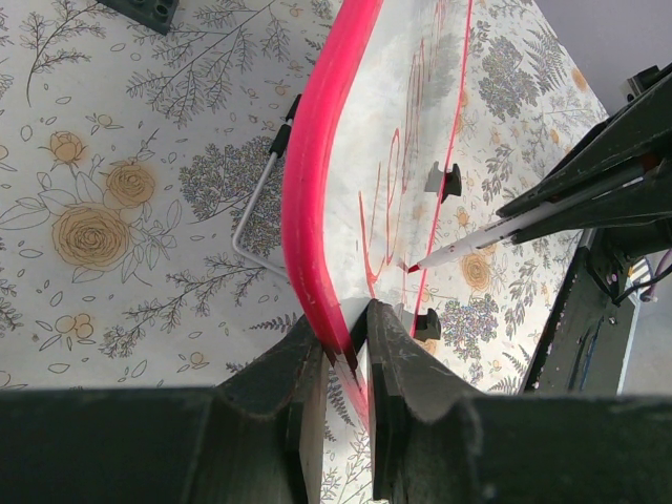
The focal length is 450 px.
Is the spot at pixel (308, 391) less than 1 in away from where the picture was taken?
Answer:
Nope.
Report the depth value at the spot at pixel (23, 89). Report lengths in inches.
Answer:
10.6 in.
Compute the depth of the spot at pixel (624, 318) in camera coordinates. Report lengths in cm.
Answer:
55.8 cm.
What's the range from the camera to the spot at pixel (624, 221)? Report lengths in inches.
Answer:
7.8 in.
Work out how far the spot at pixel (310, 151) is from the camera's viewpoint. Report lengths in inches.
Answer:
3.0 in.
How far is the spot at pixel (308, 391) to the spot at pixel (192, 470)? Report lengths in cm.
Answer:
4.6 cm.
